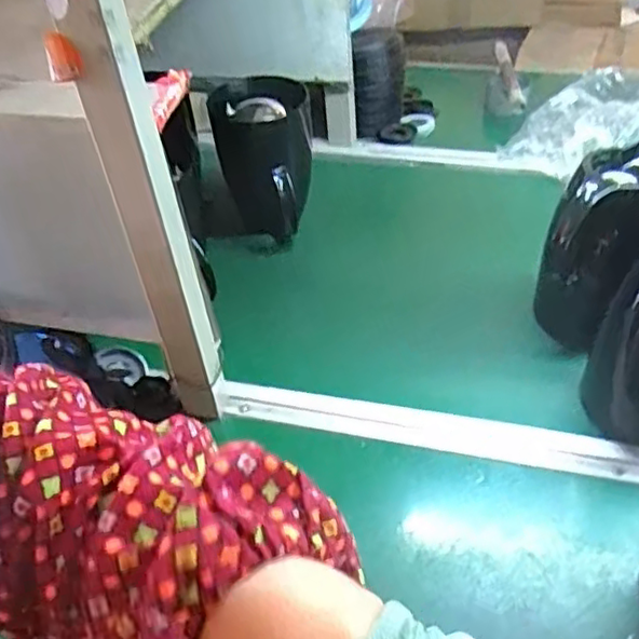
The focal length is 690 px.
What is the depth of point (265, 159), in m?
0.866
